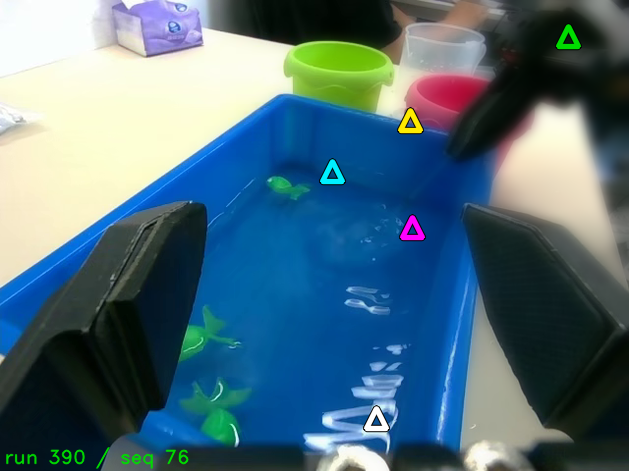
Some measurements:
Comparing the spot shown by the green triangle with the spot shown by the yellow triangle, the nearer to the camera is the spot shown by the green triangle.
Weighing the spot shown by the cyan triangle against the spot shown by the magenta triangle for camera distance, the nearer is the spot shown by the magenta triangle.
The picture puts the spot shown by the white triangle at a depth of 19.5 centimeters.
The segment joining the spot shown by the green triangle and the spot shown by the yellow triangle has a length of 12.0 centimeters.
